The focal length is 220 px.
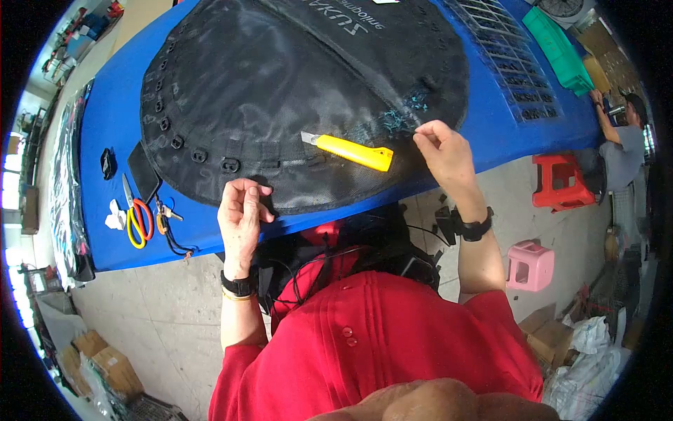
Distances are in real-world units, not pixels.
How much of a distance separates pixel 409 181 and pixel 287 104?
0.941ft

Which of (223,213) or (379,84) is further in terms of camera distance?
(379,84)

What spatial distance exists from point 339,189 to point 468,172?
0.211 meters

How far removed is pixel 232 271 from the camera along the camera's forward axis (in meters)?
0.308

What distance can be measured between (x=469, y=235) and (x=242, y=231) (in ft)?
1.159

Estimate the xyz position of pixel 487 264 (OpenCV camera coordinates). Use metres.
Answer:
(0.255, 0.098, 0.282)

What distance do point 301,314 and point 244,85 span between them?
44.6 centimetres

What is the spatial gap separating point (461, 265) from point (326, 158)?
31.7cm

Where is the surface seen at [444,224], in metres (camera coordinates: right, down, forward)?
(0.186, 0.032, 0.328)

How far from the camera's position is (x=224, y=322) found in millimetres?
317

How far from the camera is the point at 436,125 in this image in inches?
11.76

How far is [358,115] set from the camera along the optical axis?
1.212 ft

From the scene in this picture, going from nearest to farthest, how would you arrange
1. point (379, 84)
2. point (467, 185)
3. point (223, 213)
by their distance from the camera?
point (467, 185) < point (223, 213) < point (379, 84)

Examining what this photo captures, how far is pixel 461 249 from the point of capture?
13.11 inches

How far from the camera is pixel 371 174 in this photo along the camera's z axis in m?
0.366

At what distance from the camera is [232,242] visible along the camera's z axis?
296mm

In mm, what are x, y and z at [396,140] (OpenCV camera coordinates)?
(112, -117, 368)

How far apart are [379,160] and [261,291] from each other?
31.5 cm

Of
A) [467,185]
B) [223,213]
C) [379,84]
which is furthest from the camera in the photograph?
[379,84]

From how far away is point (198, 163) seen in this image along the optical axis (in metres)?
0.360

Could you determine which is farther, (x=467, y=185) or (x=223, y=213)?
(x=223, y=213)

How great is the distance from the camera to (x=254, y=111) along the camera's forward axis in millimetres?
374
